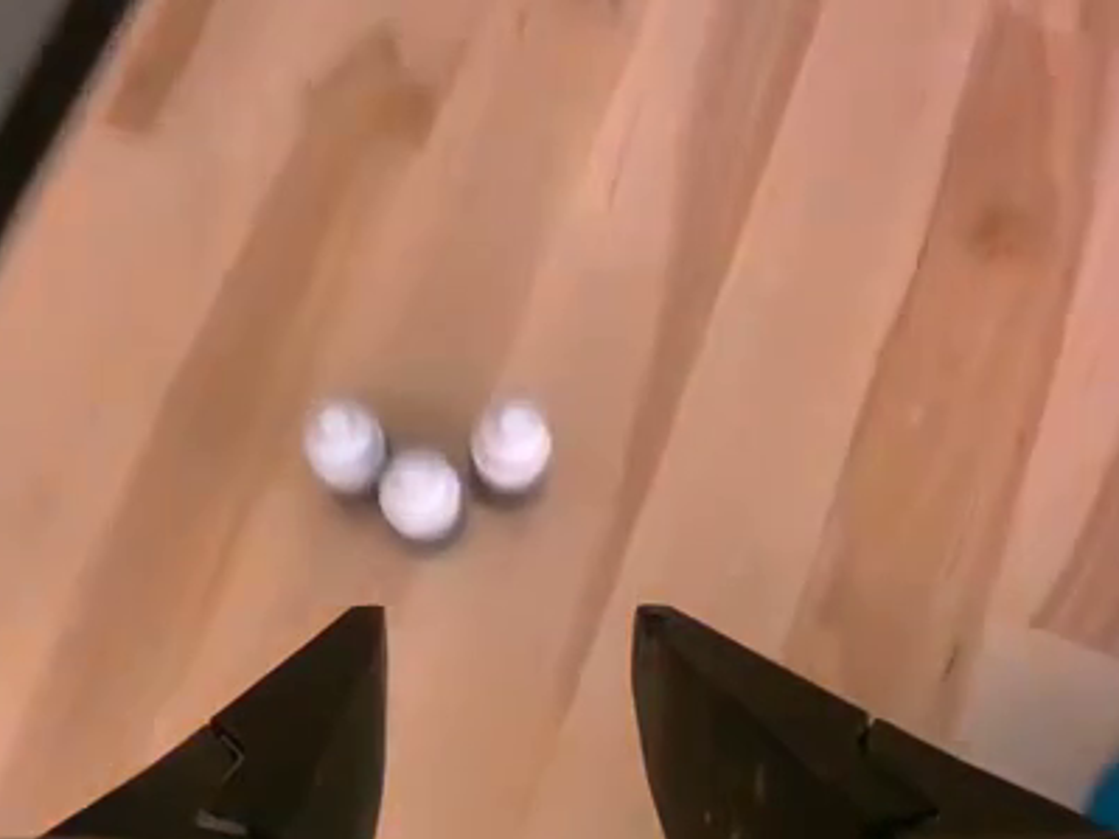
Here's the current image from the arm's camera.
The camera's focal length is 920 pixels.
Can the hand, opened 2 inches, get around the small bottle at (511, 439)? Return a boolean. true
how far away is the white cap at (419, 489) from the camera in this shot
Answer in a sentence. The white cap at (419, 489) lies at roughly 8 inches from the camera.
How far is the small bottle at (511, 439) from where the picture was taken? Answer in a sentence. In camera coordinates, the small bottle at (511, 439) has a depth of 7 inches.
